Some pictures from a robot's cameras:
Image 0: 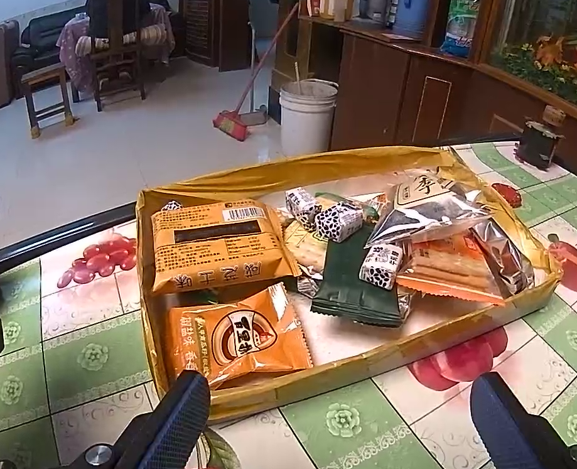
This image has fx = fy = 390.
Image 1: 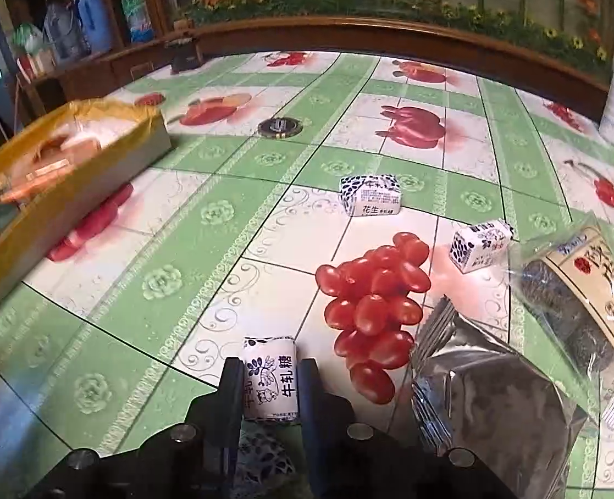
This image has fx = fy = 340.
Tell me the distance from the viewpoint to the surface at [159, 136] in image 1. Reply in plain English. 24.9 cm.
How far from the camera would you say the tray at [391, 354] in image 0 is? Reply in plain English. Depth: 19.9 cm.
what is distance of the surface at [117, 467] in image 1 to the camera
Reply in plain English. 5.9 cm or so.
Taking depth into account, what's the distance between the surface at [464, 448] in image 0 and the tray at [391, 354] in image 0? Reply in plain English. Straight line: 7.2 cm.
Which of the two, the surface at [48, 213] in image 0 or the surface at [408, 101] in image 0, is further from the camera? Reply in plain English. That's the surface at [48, 213] in image 0.
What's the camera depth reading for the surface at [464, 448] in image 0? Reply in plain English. Around 17.7 cm.
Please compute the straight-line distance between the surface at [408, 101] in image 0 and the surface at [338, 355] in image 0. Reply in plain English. Approximately 137.7 cm.
